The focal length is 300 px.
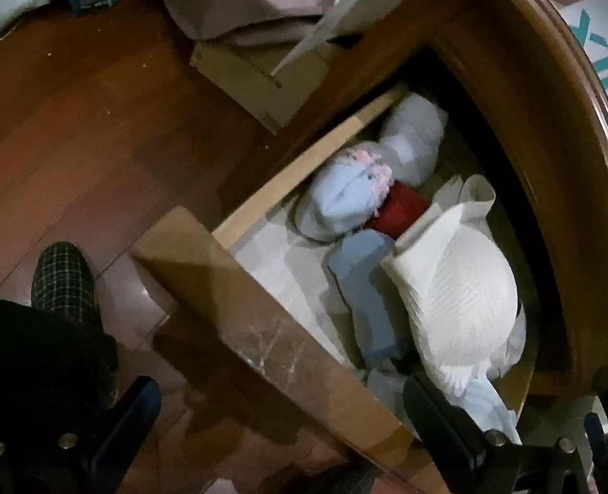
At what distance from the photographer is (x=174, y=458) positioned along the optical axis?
1.141 feet

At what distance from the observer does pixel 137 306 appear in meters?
0.390

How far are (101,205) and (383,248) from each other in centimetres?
42.3

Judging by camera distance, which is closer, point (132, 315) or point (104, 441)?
point (104, 441)

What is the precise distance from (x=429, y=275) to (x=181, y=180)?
1.410ft

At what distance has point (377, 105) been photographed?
211 millimetres

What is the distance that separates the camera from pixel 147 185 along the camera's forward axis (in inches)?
17.06

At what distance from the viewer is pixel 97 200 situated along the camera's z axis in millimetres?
384

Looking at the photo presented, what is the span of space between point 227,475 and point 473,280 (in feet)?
1.585

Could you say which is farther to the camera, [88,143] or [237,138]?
[237,138]

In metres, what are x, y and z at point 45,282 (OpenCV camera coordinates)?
(-0.334, 0.032, 0.272)

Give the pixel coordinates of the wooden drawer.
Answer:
(274,342)

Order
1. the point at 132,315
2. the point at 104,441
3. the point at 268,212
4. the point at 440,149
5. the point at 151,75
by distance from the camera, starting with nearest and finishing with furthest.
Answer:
the point at 104,441
the point at 268,212
the point at 440,149
the point at 132,315
the point at 151,75

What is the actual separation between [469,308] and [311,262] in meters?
0.118

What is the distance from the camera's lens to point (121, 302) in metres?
0.378

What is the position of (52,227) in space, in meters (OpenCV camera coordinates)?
(-0.389, -0.047, 0.337)

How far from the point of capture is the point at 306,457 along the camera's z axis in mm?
452

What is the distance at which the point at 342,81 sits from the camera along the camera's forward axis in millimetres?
219
